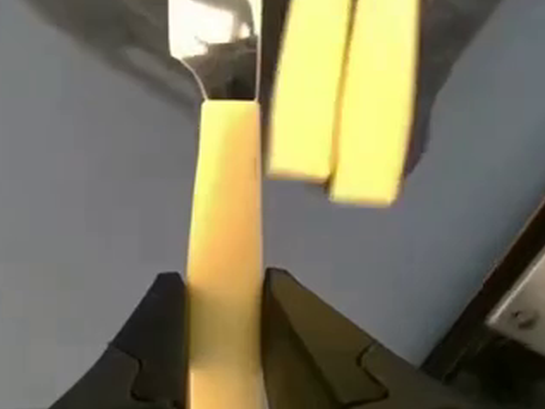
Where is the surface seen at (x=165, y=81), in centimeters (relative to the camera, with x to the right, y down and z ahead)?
(-4.8, -5.4, 24.2)

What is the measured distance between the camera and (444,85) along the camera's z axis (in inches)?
9.72

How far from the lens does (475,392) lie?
0.24 m

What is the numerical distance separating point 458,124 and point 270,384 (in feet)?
0.62

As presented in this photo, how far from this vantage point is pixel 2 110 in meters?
0.24

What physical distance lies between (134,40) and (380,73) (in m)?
0.12

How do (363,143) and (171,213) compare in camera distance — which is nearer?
(363,143)

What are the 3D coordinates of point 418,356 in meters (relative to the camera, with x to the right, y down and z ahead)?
(0.070, 0.076, 0.291)

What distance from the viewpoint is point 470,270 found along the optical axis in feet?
0.90

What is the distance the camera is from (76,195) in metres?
0.26

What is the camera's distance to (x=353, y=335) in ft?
0.26

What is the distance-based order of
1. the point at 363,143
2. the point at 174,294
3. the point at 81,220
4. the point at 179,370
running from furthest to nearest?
the point at 81,220, the point at 363,143, the point at 174,294, the point at 179,370

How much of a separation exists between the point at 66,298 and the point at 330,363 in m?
0.24

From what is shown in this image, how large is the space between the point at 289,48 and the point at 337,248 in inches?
5.01

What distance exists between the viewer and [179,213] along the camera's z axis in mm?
262

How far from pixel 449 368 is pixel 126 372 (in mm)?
229

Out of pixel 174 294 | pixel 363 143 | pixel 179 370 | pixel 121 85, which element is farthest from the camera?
pixel 121 85

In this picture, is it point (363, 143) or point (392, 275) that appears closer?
point (363, 143)

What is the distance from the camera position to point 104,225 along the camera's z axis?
26.3 centimetres

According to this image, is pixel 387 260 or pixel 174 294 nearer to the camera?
pixel 174 294

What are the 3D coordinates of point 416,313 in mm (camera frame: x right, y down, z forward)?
(67, 53, 282)

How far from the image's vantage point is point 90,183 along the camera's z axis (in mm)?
256

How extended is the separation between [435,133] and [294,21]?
0.366ft
